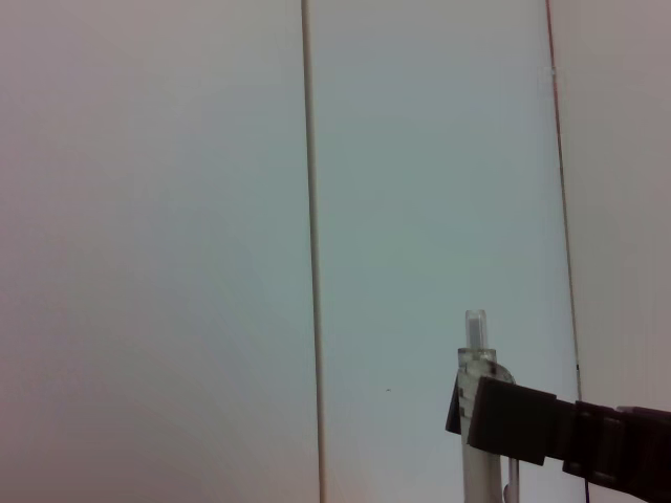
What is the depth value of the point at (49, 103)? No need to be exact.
0.38 meters
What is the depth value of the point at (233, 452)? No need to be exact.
0.43 meters
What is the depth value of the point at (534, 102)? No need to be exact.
0.72 meters
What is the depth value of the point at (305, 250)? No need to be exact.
0.49 meters
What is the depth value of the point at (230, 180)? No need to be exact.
0.45 meters
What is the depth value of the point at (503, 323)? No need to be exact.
0.65 meters
